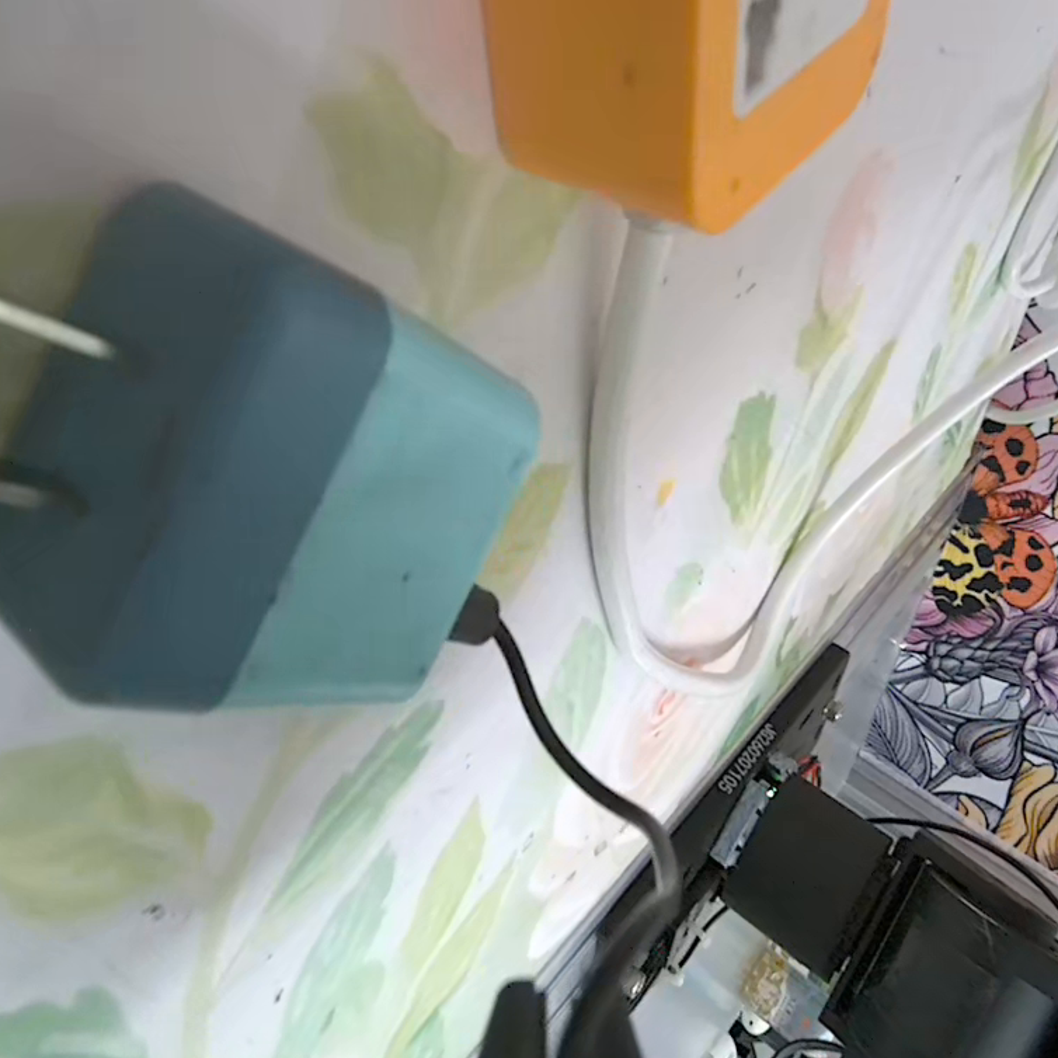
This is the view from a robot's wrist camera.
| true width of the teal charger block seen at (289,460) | 2 inches |
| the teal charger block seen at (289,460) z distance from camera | 3 inches |
